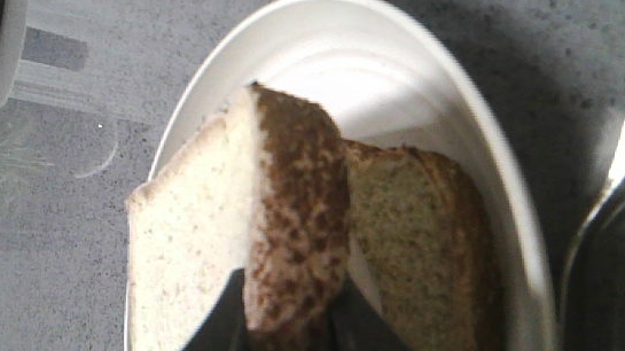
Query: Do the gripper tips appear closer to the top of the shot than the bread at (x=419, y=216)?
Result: No.
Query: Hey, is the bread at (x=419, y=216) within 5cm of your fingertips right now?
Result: Yes.
